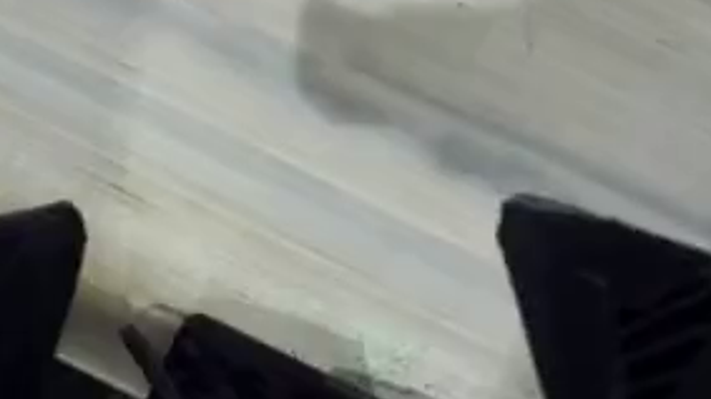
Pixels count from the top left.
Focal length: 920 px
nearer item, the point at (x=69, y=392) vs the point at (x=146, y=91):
the point at (x=146, y=91)
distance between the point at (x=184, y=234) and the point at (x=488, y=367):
0.16 m
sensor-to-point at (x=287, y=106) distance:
0.42 m
